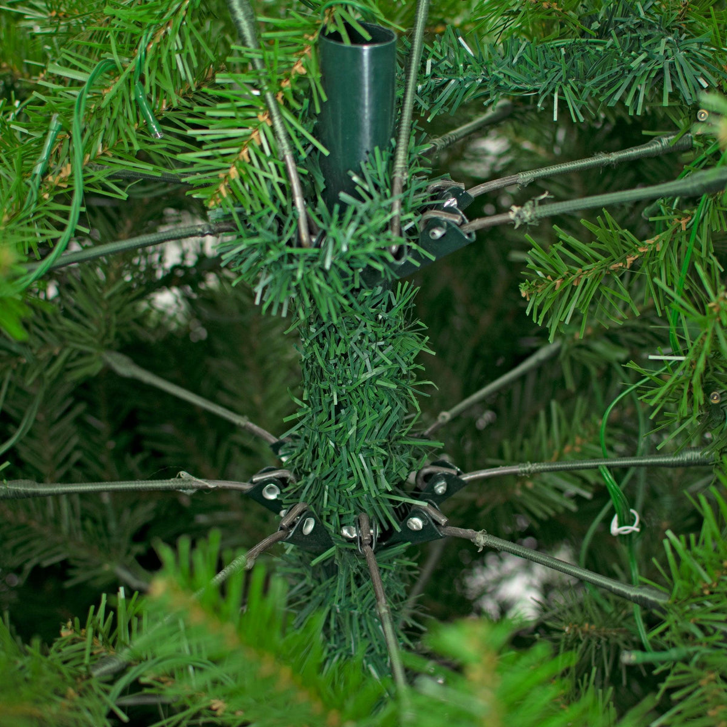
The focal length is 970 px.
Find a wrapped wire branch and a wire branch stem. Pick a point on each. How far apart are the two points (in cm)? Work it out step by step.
Wrapped wire branch: at (563, 567), depth ≈ 40.2 cm
Wire branch stem: at (592, 465), depth ≈ 43.9 cm
Gap in the image plane ≈ 4.4 cm
Depth gap = 43.9 − 40.2 = 3.7 cm
Distance = √(gap in the image plane² + depth gap²) = √(4.4² + 3.7²) = 5.7 cm
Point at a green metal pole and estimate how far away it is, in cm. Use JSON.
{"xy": [355, 102], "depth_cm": 37.6}
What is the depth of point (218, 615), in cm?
30.6
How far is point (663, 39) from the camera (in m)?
0.414
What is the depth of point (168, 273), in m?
0.615
